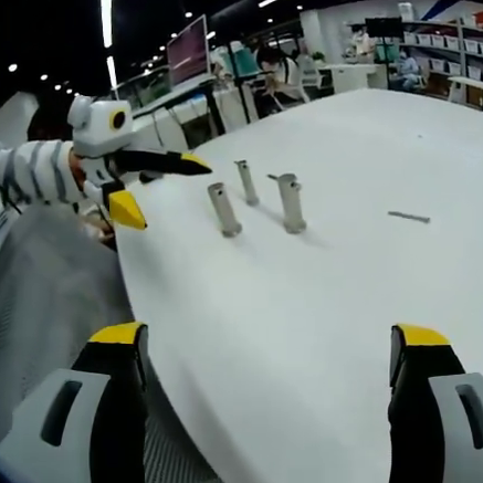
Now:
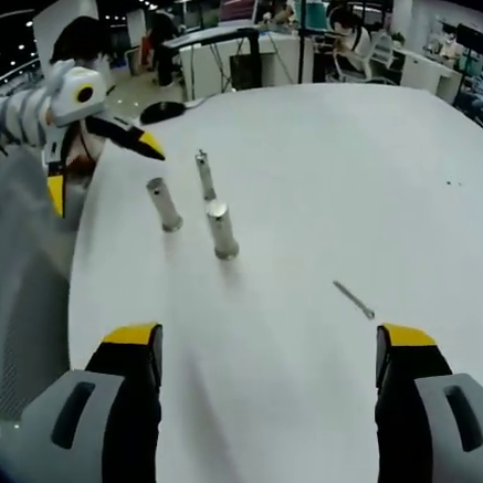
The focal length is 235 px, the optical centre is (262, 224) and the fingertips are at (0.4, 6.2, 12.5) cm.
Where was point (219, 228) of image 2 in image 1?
[294, 195]
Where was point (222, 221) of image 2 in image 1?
[294, 186]
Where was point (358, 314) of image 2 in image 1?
[422, 225]
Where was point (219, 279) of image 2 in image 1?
[302, 247]
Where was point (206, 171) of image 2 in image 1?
[247, 177]
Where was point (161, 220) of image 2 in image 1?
[222, 227]
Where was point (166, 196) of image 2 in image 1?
[226, 199]
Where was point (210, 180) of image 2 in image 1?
[251, 187]
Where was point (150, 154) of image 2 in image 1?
[196, 171]
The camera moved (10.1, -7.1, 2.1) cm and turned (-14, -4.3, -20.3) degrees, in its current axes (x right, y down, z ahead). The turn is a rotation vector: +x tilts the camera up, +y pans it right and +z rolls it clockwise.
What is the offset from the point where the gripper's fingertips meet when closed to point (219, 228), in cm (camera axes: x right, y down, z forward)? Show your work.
In image 1: (294, 195)
Lens distortion: small
Without the rotation = (294, 195) rotated by (14, 4.3, 20.3) degrees = (334, 152)
Shift in x = 334 - 219 = 115 px
Pixels from centre = 334 - 262 = 72 px
Depth = (focal length × move right - pixels from centre × move ahead) / shift = (235 × 10.1 - 72 × 2.1) / 115 = (2373.5 - 151.2) / 115 = 2222.3 / 115 = 19.3 cm
Right of the camera = (x - centre x) × depth / focal length = (219 - 262) × 19.3 / 235 = -3.5 cm
Down from the camera = (y - centre y) × depth / focal length = (228 - 224) × 19.3 / 235 = 0.3 cm
Offset = (right, down, depth) - fingertips = (-3.5, 0.3, 19.3) - (0.4, 6.2, 12.5) = (-3.9, -5.9, 6.8) cm
Between the fingers? no
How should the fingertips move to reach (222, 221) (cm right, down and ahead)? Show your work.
In image 1: (294, 186)
Lens distortion: small
Without the rotation = (294, 186) rotated by (14, 4.3, 20.3) degrees = (338, 142)
Shift in x = 338 - 222 = 116 px
Pixels from centre = 338 - 262 = 76 px
Depth = (focal length × move right - pixels from centre × move ahead) / shift = (235 × 10.1 - 76 × 2.1) / 116 = (2373.5 - 159.6) / 116 = 2213.9 / 116 = 19.1 cm
Right of the camera = (x - centre x) × depth / focal length = (222 - 262) × 19.1 / 235 = -3.3 cm
Down from the camera = (y - centre y) × depth / focal length = (221 - 224) × 19.1 / 235 = -0.2 cm
Offset = (right, down, depth) - fingertips = (-3.3, -0.2, 19.1) - (0.4, 6.2, 12.5) = (-3.7, -6.4, 6.6) cm
Between the fingers? no
